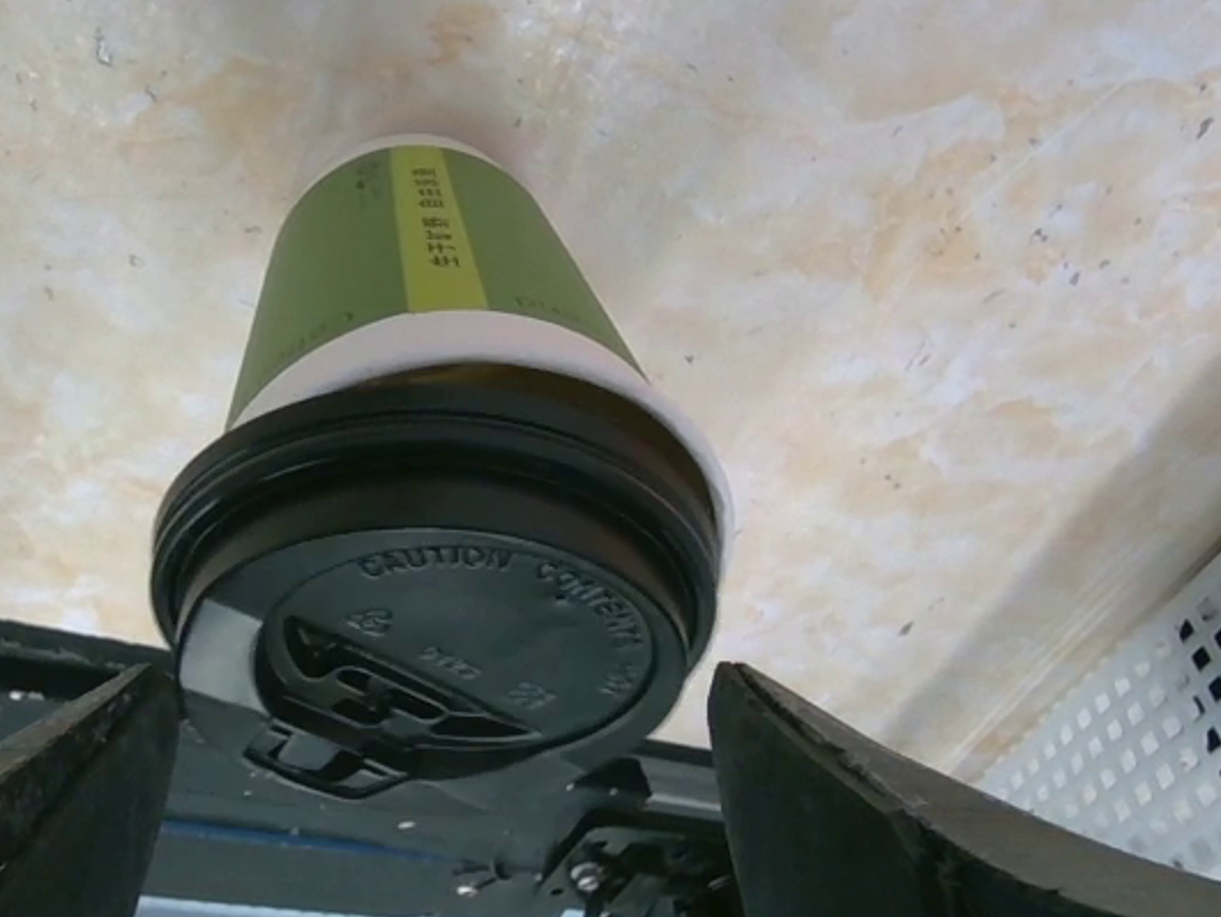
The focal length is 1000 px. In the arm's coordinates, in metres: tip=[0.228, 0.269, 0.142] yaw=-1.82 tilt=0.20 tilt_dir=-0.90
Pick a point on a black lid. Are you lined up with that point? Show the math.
Black lid: at (436, 542)
Where the gripper would land: (441, 669)
Gap right in the image: about -0.001 m
Gap up in the image: about 0.028 m
Image right, in the arm's axes = (cos(yaw), sin(yaw)) = (cos(-1.82), sin(-1.82)) = (-0.247, -0.969)
Image up, in the arm's axes = (-sin(yaw), cos(yaw)) = (0.969, -0.247)
Move = gap right * image right + gap up * image up = -0.001 * (-0.247, -0.969) + 0.028 * (0.969, -0.247) = (0.027, -0.006) m
Target = tip + move = (0.228, 0.269) + (0.027, -0.006) = (0.255, 0.263) m
Distance to move = sqrt(0.027^2 + (-0.006)^2) = 0.028 m
Lined up (within 0.02 m)? 0.028 >= 0.02, so no
